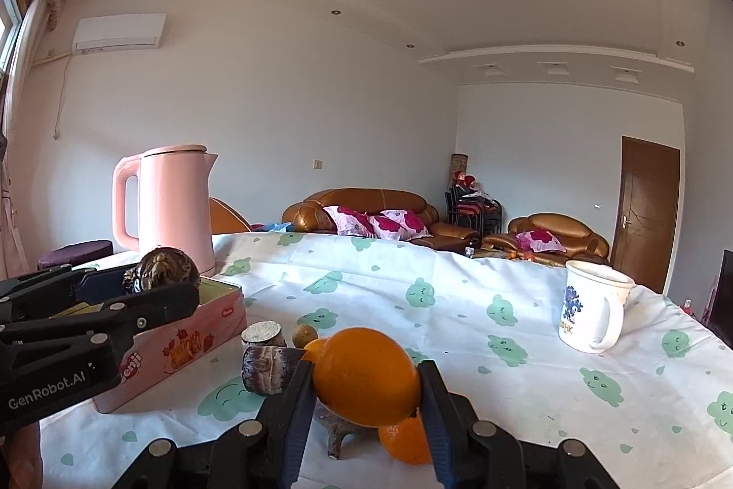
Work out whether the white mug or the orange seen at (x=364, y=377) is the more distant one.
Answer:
The white mug is further away.
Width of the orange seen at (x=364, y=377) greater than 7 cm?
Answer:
no
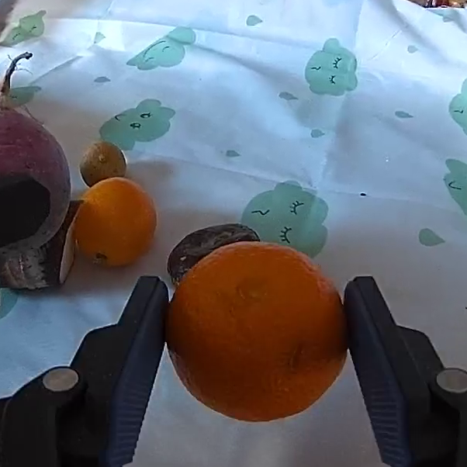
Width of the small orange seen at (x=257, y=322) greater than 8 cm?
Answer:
no
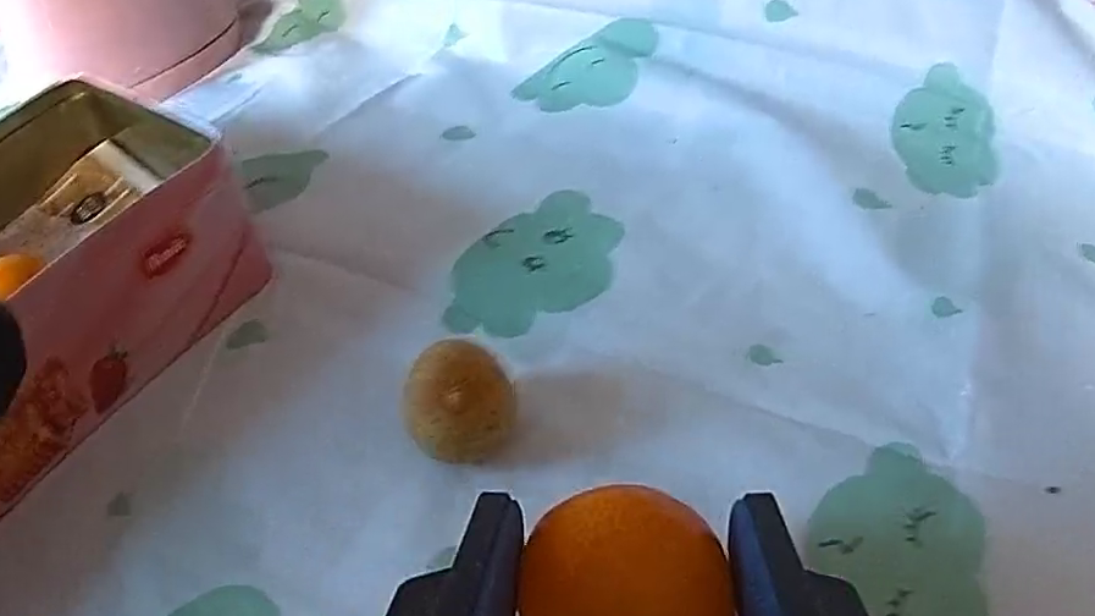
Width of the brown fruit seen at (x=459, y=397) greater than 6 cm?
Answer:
no
